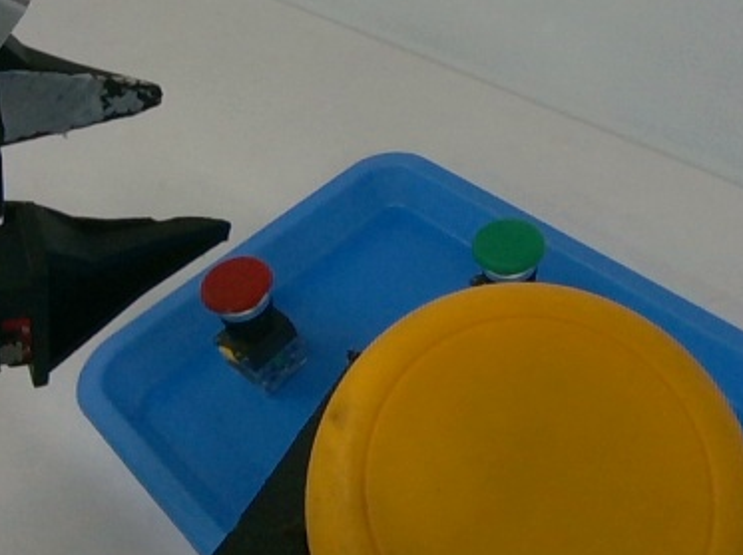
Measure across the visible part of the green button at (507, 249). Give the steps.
True size ~ 3.6 cm
Opposite edges: (473, 249), (544, 249)
Apparent size = 544 - 473 = 71 px
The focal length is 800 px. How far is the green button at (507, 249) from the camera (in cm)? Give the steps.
Distance = focal length * true size / apparent size = 800 * 3.6 / 71 = 40.6 cm
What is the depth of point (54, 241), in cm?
24.6
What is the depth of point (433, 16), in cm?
69.8
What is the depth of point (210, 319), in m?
0.471
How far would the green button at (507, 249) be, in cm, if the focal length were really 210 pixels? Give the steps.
Distance = focal length * true size / apparent size = 210 * 3.6 / 71 = 10.6 cm
